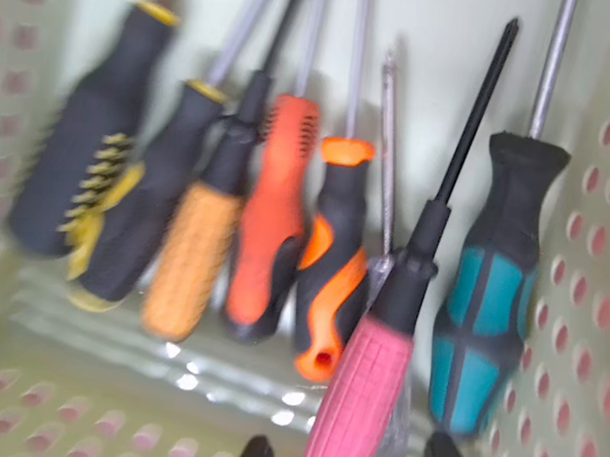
Q1. How far from the pink-handled screwdriver at <360, 414> is the point at <61, 319>? A rough figure will do.
A1. Approx. 5 in.

Q2. Quick one: depth of the point at <171, 252>? A rough figure will do.
A2. Approx. 7 in.

Q3. Let me know the depth of the point at <478, 117>. A rough figure will do.
A3. Approx. 7 in.

Q4. The point at <147, 73> or the point at <212, 378>, which one's closer?
A4. The point at <147, 73>.

